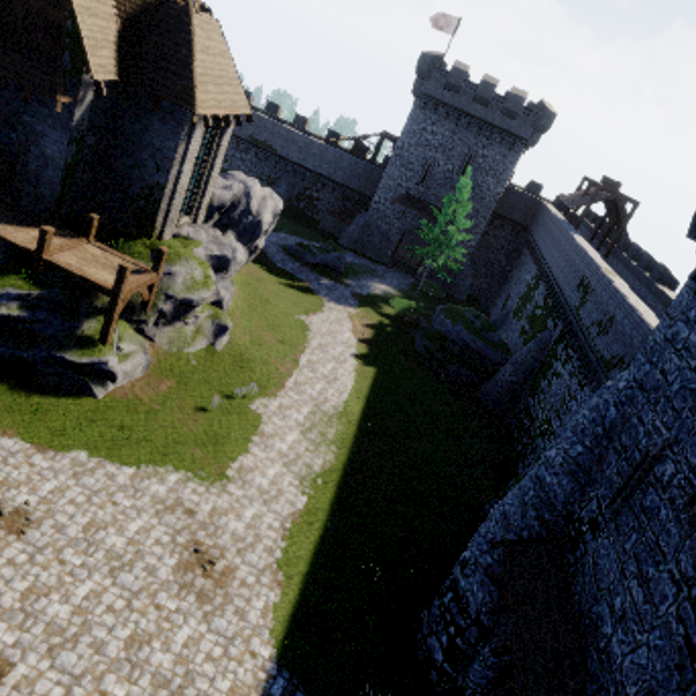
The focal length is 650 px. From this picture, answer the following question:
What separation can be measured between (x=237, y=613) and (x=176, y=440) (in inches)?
298

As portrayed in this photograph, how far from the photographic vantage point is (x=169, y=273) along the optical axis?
88.7ft

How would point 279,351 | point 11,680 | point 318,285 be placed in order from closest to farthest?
point 11,680
point 279,351
point 318,285

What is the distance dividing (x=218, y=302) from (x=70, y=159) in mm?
8605

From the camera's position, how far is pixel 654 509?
12.8m

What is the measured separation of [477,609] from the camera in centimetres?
1805

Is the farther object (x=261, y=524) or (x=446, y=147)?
(x=446, y=147)

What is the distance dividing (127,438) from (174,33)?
52.2ft

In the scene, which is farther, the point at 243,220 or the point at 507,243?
the point at 507,243

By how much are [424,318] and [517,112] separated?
20.1 meters

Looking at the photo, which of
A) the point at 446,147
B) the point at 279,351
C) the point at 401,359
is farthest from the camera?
the point at 446,147

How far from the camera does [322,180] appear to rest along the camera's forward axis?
61524 mm

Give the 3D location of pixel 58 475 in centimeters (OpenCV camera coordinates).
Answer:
(-877, 384, 1954)

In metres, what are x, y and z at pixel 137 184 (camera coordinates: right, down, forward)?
(-8.77, -6.81, 27.22)

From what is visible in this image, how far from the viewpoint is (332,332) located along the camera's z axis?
3894 cm

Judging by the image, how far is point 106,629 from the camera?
15.7 meters

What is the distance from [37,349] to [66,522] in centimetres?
684

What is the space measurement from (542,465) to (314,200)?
48300 millimetres

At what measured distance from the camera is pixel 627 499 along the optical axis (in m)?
13.9

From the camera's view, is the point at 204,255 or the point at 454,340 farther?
the point at 454,340

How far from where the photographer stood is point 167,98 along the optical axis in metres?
25.3

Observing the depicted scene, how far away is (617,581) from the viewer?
12908mm

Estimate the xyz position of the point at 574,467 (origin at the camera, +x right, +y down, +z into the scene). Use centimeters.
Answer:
(586, 308, 1681)
